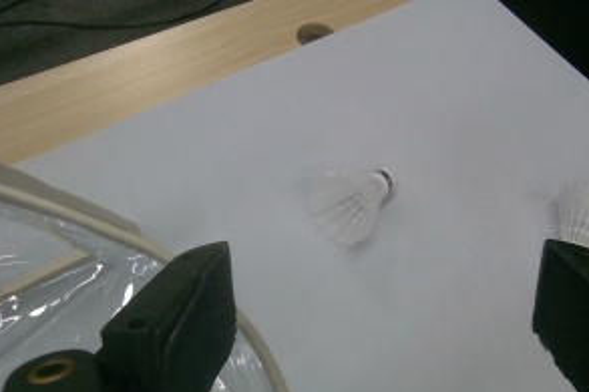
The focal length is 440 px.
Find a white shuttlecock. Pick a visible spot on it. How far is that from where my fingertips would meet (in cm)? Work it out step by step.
Where the fingertips would meet: pixel (379, 270), depth ≈ 11.4 cm
White shuttlecock: pixel (348, 198), depth ≈ 39.0 cm
Ahead = object depth − fingertip depth = 39.0 − 11.4 = 27.6 cm
Right of the fingertips ≈ -0.4 cm
Down from the fingertips ≈ -4.6 cm
Straight-line distance = √(ahead² + right² + down²) = √(27.6² + (-0.4)² + (-4.6)²) = 28.0 cm
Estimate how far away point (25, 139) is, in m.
0.374
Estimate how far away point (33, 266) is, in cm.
31.7
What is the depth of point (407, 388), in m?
0.335
